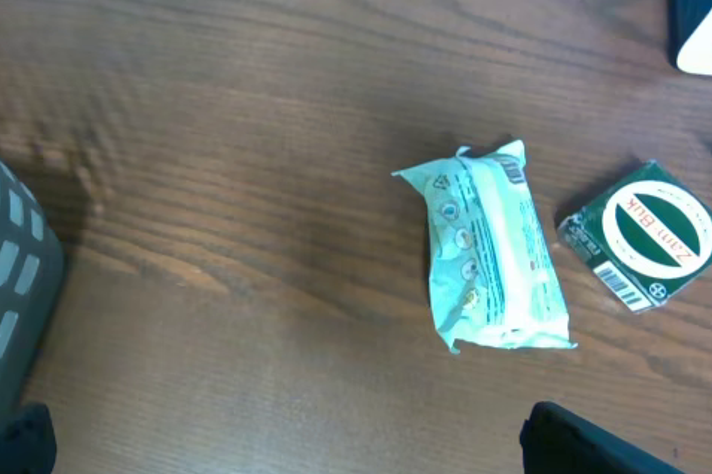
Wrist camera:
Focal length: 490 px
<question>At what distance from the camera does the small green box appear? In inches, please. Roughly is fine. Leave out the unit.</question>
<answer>10</answer>
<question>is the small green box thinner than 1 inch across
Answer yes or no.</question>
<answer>no</answer>
